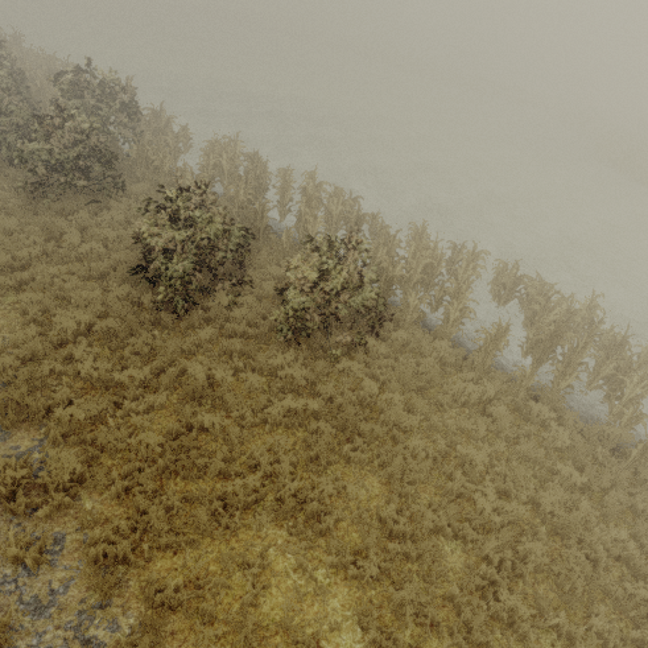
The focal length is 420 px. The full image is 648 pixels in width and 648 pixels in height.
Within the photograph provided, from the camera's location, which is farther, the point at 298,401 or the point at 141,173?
the point at 141,173

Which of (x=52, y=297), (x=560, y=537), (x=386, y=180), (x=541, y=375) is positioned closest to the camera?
(x=560, y=537)

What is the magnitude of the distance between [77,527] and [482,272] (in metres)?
14.6

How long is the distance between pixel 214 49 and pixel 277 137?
1309 inches

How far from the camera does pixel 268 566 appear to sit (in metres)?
6.70

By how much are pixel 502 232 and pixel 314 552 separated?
57.5 feet

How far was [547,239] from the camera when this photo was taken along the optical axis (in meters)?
20.1

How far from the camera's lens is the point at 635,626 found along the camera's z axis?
6.64m

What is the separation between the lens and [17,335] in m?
9.07

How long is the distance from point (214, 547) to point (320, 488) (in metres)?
1.85

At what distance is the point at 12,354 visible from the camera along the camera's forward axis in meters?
9.23

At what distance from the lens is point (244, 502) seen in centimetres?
726

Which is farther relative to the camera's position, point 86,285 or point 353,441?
point 86,285

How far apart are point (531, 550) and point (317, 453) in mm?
4097

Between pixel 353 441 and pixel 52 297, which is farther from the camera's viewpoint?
pixel 52 297

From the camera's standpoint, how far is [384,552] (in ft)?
23.3

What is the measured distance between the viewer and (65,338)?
31.7 feet

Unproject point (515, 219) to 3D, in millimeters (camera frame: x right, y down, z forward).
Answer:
(10173, -5516, 21522)

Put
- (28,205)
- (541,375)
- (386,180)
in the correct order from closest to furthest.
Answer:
(541,375) → (28,205) → (386,180)

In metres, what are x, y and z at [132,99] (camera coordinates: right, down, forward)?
(-7.37, -8.75, 16.98)
